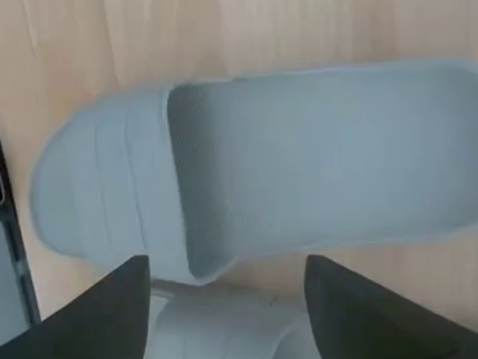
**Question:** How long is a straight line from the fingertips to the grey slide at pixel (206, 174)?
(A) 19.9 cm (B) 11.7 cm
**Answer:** B

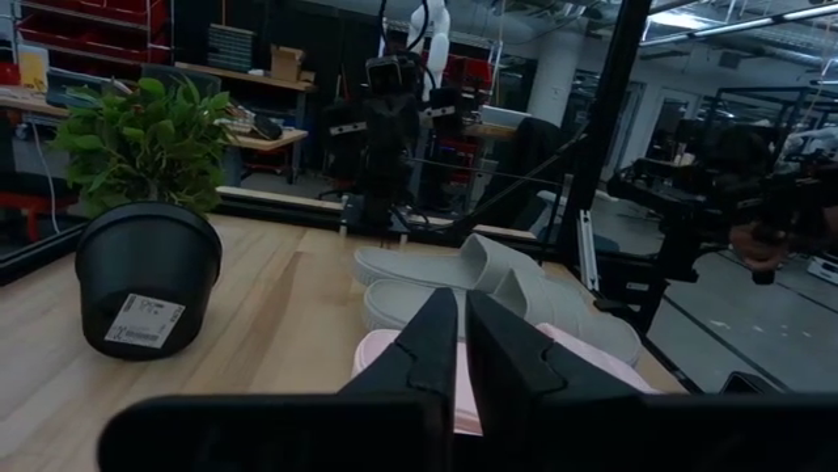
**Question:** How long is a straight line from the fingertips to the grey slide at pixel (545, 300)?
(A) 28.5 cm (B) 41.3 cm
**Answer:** A

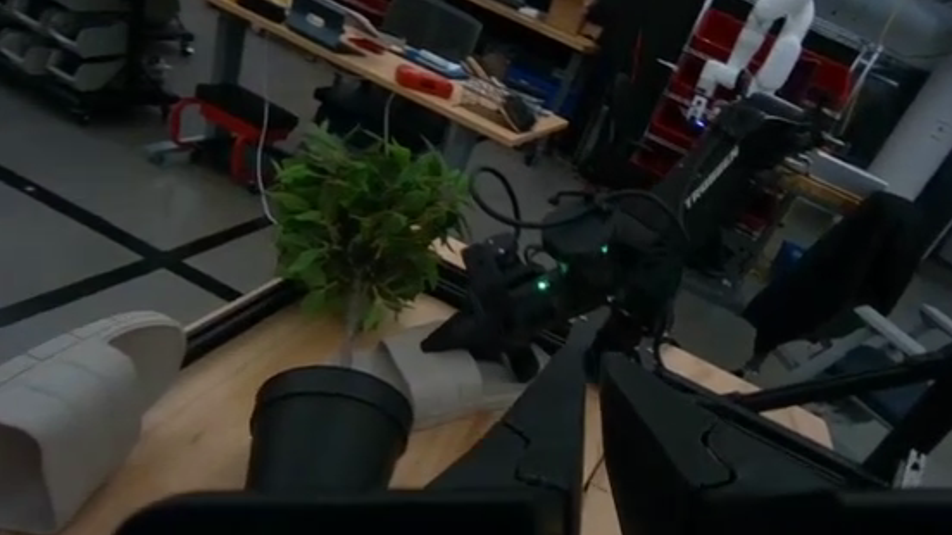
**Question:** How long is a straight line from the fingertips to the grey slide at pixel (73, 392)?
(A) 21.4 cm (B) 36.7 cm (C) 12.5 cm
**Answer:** B

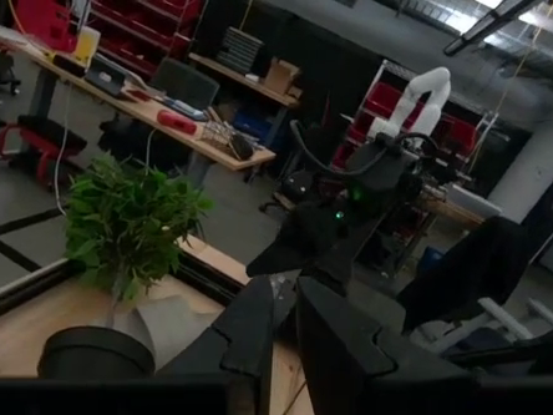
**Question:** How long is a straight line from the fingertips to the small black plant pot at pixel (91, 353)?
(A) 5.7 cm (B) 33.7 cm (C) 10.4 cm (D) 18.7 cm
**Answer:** B

